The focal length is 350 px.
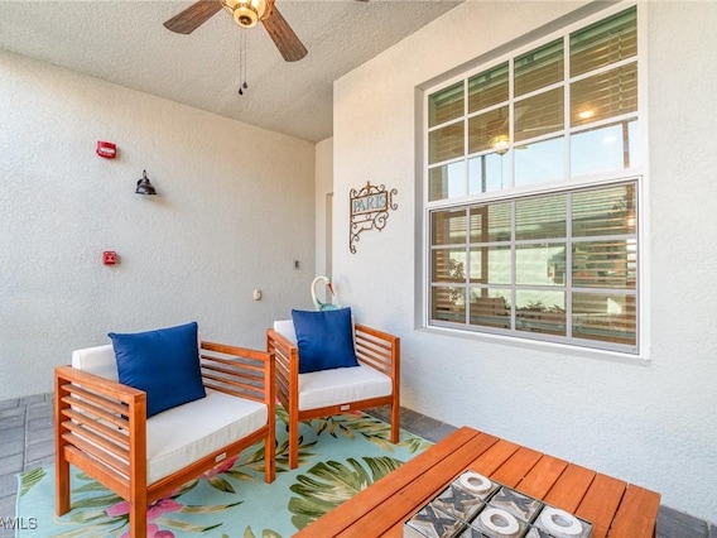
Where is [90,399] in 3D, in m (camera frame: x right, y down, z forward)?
(-1.21, 0.59, 1.56)

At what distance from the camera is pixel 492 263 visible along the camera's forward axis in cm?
255

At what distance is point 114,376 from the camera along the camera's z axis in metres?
1.77

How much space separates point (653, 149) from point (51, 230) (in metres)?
4.54

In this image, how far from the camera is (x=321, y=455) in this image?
2.18 metres

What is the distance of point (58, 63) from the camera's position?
3.15 m

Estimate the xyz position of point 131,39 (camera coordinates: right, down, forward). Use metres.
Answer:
(-1.86, -1.88, 2.85)

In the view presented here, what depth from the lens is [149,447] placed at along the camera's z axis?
56.1 inches

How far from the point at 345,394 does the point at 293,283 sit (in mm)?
2917

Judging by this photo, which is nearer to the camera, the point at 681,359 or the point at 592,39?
the point at 681,359

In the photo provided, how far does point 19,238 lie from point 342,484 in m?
3.40

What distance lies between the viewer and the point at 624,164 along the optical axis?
1971mm

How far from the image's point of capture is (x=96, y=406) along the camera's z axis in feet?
5.16

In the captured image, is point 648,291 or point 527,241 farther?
point 527,241

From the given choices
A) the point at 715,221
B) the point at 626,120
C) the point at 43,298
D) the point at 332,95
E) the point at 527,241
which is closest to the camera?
the point at 715,221

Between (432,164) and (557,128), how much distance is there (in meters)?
0.92

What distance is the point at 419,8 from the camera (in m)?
2.58

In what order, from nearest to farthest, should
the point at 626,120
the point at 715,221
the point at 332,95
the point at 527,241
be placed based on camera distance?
1. the point at 715,221
2. the point at 626,120
3. the point at 527,241
4. the point at 332,95

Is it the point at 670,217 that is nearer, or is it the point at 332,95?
the point at 670,217

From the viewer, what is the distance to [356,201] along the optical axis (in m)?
3.35

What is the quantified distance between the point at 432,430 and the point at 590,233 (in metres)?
1.68

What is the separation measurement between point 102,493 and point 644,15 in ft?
12.4

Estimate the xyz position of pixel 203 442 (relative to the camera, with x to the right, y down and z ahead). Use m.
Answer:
(-0.69, 0.78, 1.56)
